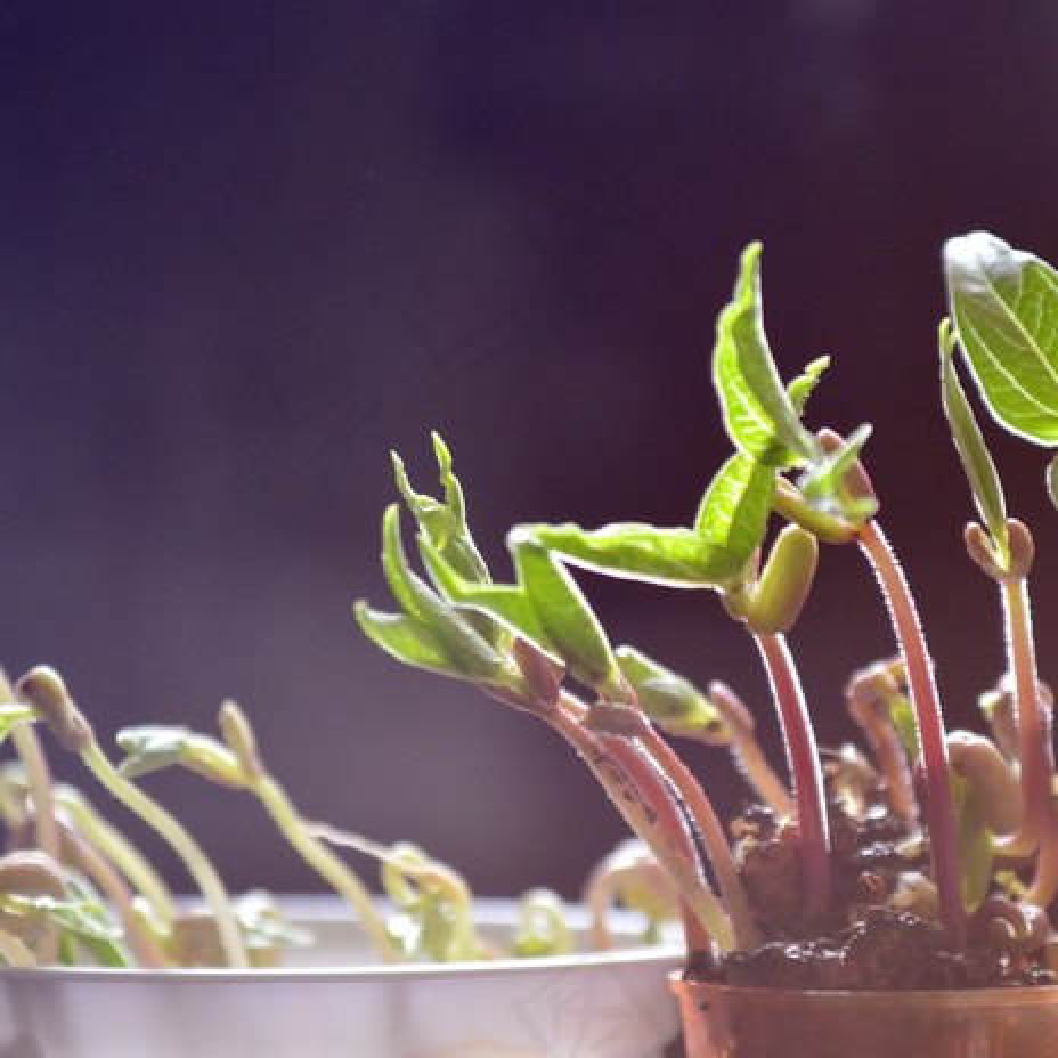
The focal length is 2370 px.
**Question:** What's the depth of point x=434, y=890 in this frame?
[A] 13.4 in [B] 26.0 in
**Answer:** [A]

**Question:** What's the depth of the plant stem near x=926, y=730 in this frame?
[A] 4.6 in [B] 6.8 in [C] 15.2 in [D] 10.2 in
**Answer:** [D]

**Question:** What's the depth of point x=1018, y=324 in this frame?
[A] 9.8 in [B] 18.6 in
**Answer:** [A]

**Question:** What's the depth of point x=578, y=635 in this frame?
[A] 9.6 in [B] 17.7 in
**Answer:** [A]

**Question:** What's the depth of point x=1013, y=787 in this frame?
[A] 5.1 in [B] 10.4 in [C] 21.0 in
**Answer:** [B]

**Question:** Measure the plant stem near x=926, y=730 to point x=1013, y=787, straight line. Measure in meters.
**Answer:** 0.014 m.

